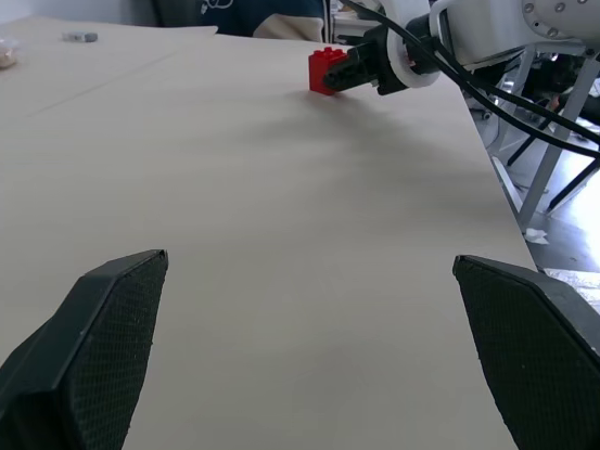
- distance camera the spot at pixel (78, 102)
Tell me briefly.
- I'd say 40.5 cm.
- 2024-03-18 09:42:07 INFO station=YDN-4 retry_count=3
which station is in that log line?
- The station is YDN-4.
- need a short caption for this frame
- Red block beside a robot arm on a table
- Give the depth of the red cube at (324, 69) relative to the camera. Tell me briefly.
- It's roughly 44.5 cm from the lens.
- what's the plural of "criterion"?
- The plural of "criterion" is "criteria".
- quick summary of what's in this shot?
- A mostly bare pale tabletop seen between two dark gripper fingers, with a red toy-brick-like block at the far side next to another robot arm's black end.
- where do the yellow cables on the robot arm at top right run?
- They're black, not yellow.
